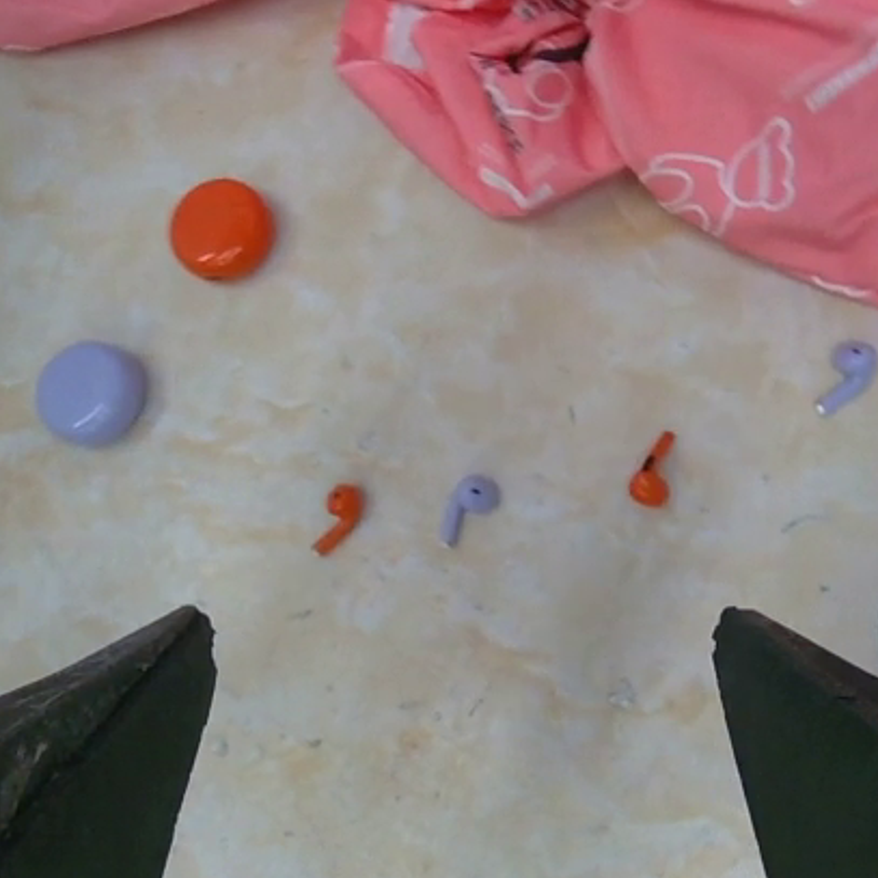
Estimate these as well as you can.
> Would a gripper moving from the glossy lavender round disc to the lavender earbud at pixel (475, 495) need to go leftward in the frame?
no
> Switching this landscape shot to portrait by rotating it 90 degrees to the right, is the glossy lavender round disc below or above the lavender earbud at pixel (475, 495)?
above
